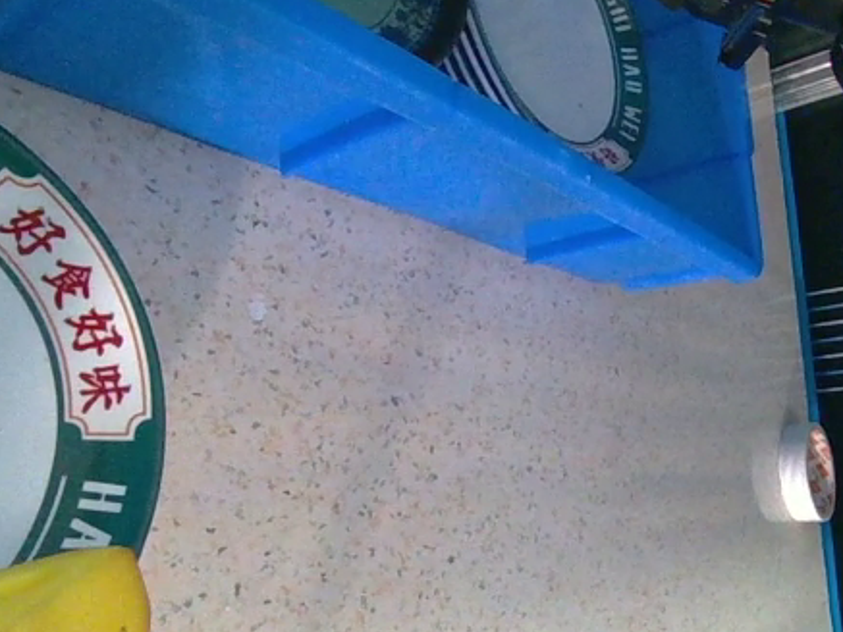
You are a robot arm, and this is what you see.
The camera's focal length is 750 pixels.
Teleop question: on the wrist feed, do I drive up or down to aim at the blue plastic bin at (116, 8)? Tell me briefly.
Head up to aim at the blue plastic bin.

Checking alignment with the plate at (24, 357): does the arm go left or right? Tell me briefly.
My answer: left.

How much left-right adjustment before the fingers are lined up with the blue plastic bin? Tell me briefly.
Best guess: 95 mm left.

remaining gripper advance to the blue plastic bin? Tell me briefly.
The blue plastic bin: 120 mm.

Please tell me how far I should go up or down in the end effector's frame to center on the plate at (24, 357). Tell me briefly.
It's 27 mm down.

